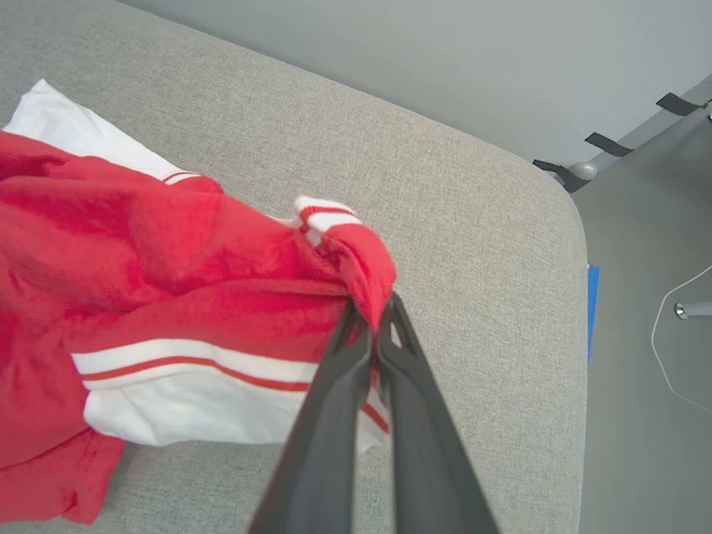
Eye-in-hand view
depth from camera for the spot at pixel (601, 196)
39.7 inches.
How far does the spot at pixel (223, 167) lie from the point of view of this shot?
10.7 inches.
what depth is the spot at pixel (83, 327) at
6.6 inches.
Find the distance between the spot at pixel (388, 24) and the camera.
17.5 inches.
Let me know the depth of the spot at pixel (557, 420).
11.5 inches.
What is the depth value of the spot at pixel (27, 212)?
6.6 inches.
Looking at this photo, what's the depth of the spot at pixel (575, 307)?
13.2 inches.
